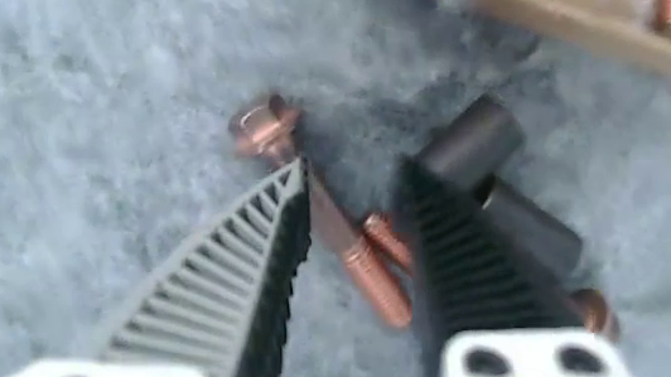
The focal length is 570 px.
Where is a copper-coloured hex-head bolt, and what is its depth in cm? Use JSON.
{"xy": [600, 319], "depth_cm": 15.8}
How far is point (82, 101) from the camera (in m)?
0.14
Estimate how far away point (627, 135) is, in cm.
16.4
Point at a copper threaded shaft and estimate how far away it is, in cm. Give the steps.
Pixel: (376, 281)
Edge pixels: (350, 248), (407, 324)
Apparent size = sqrt((407 - 350)^2 + (324 - 248)^2) = 95 px
True size ≈ 2.6 cm
Depth = focal length * true size / apparent size = 570 * 2.6 / 95 = 15.6 cm
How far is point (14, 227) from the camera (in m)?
0.14
